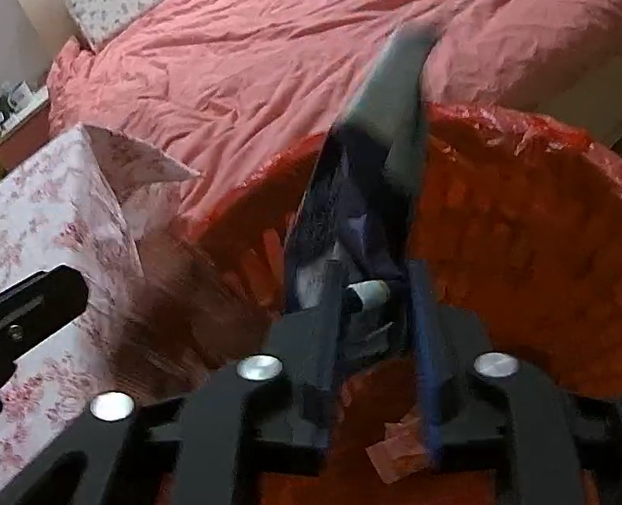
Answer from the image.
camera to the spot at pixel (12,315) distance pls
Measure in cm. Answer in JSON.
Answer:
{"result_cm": 12.8}
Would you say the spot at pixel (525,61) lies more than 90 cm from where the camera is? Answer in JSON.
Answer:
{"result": false}
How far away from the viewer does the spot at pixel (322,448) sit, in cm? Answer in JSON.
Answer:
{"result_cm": 7.1}
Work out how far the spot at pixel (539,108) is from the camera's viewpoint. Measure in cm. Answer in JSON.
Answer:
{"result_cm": 70.1}
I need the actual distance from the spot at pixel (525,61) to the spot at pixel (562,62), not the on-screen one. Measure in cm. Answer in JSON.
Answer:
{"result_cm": 7.3}
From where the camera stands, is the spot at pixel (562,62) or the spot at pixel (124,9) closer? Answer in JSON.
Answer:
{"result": "spot at pixel (562,62)"}
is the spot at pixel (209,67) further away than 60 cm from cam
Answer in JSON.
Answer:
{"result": true}
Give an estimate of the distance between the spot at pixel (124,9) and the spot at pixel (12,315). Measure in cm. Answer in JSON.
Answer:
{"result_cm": 206.8}
